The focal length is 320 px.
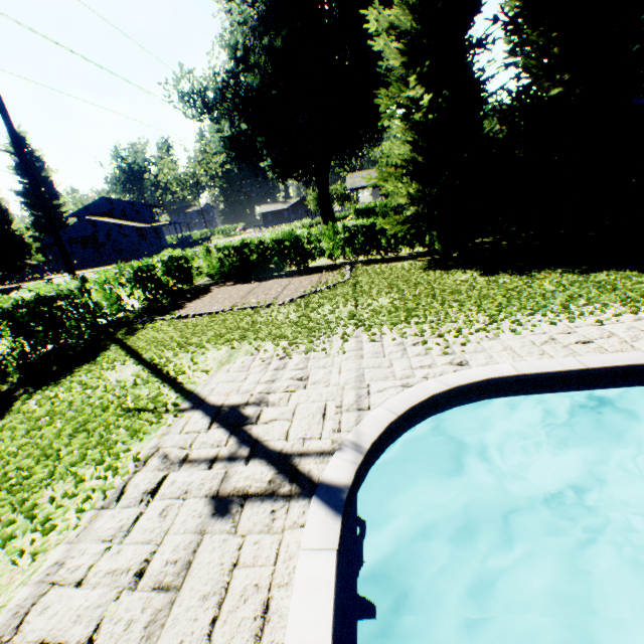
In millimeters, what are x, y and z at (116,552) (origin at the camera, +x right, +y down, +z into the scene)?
(-1831, 2055, 2865)

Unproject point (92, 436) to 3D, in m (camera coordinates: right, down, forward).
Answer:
(-3.31, 1.65, 4.64)

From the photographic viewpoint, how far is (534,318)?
5973 millimetres

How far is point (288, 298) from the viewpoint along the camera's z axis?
10273 mm

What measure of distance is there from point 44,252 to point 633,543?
266 ft

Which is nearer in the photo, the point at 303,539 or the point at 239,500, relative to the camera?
the point at 303,539

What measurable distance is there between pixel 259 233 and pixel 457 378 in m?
61.4

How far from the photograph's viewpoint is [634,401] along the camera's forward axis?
14.5 ft

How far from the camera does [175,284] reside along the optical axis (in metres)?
13.9

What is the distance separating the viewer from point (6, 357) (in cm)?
739

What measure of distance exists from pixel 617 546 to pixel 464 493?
2.25 meters

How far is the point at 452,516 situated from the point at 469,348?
271 centimetres

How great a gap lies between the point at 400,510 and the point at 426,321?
3.61 m

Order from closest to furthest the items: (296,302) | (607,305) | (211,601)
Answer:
(211,601) < (607,305) < (296,302)

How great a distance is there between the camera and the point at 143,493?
11.4 ft

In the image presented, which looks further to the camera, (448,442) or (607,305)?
(607,305)

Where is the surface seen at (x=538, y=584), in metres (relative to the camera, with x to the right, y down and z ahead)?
(3.08, 3.72, 4.57)

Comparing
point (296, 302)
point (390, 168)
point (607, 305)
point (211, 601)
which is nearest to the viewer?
point (211, 601)

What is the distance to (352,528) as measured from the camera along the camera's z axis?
332 centimetres

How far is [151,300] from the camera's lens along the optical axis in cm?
1242

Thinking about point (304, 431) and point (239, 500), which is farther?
point (304, 431)

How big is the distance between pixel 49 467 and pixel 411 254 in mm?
13752

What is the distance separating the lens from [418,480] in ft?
15.1
